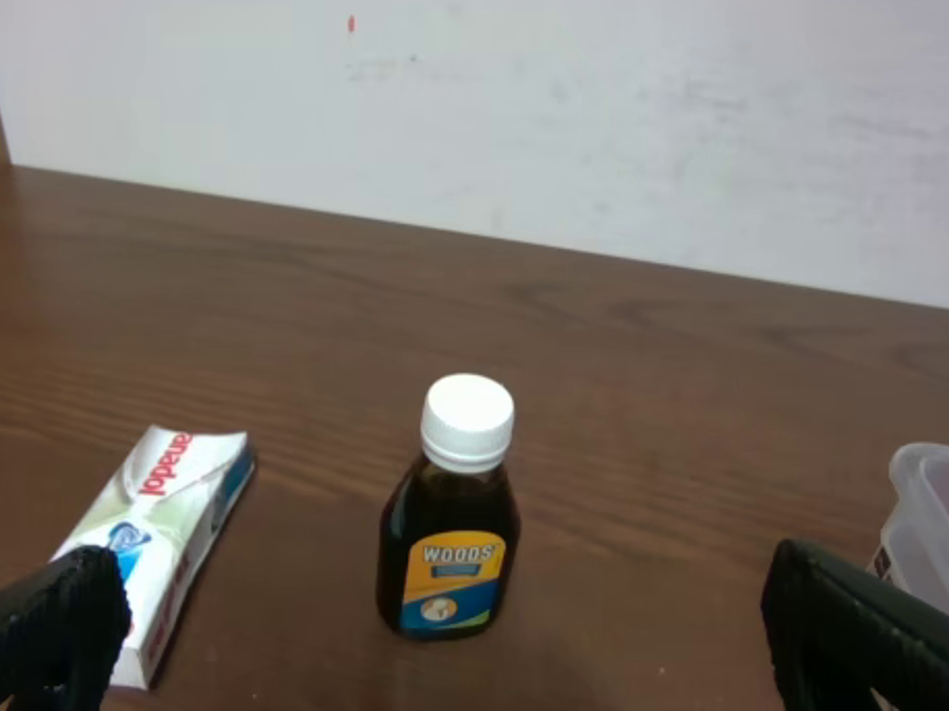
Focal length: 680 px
Pulling a blind down over this picture from the top, which disappears first: the white cap @ <469, 401> or the bottle @ <450, 525>?
a: the white cap
b: the bottle
a
For a loop over y counting up from 0 in top-left-origin pixel coordinates, which is reached first, the white cap @ <469, 401> or the bottle @ <450, 525>?
a: the white cap
b: the bottle
a
